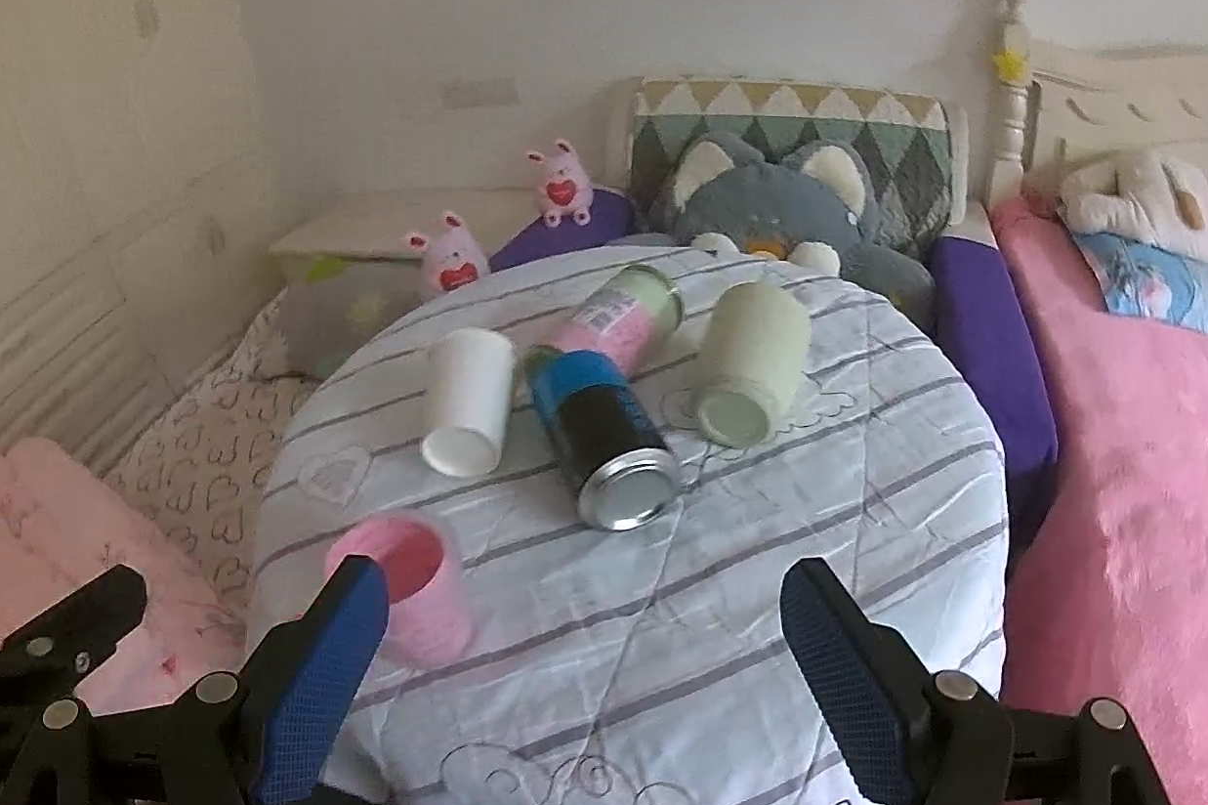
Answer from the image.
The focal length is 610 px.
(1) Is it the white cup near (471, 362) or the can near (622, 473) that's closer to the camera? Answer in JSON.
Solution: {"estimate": "can"}
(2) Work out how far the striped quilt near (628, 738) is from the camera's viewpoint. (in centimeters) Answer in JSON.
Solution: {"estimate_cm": 25.5}
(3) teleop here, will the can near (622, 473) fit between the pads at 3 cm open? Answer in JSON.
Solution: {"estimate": false}
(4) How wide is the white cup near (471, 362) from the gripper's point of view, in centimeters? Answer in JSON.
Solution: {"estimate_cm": 5.8}
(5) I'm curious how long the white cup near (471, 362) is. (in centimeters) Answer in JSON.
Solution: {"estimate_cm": 10.5}
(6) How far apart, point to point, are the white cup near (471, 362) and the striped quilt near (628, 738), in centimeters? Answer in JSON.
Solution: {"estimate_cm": 26.4}
